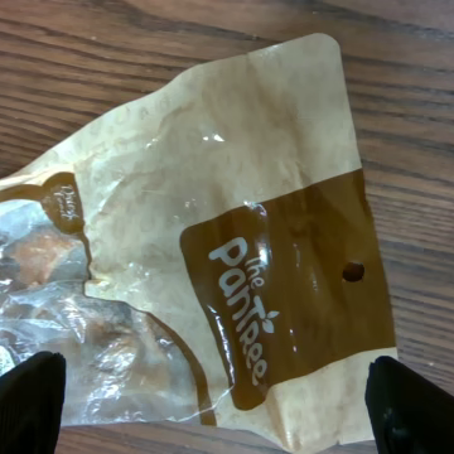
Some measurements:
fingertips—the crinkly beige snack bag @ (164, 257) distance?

About 46 millimetres

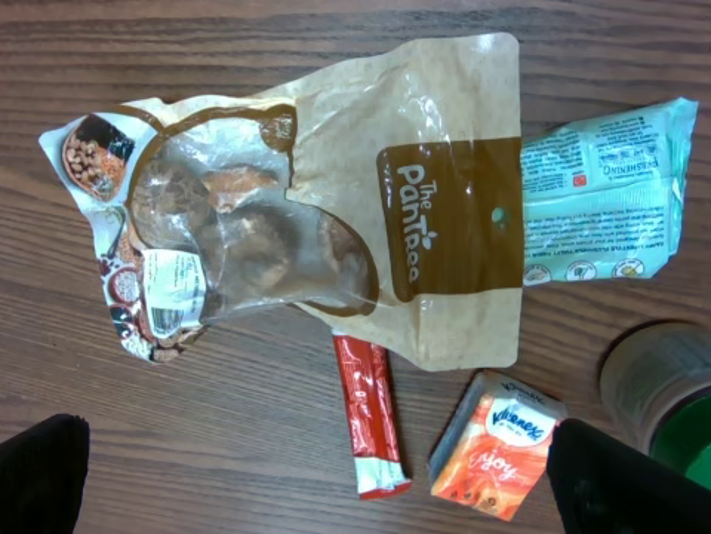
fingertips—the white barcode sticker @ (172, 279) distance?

About 178 millimetres

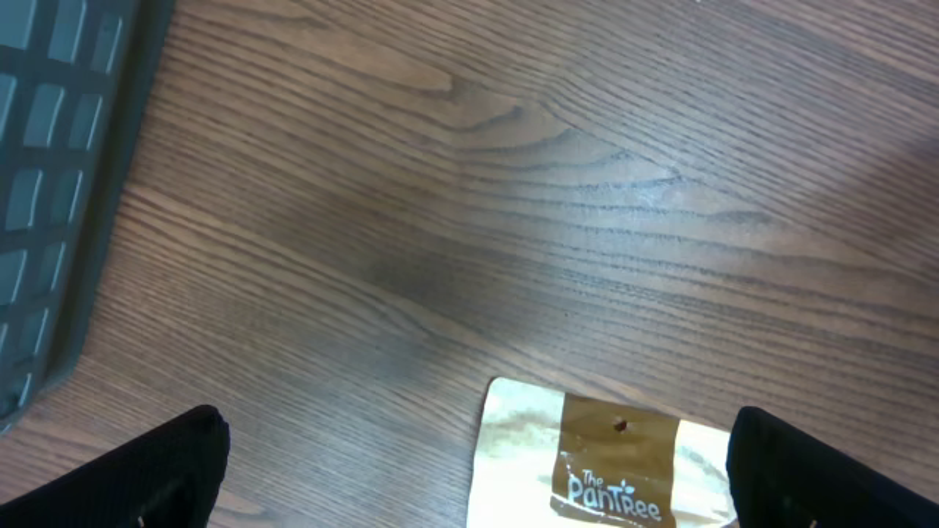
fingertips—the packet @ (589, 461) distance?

About 216 millimetres

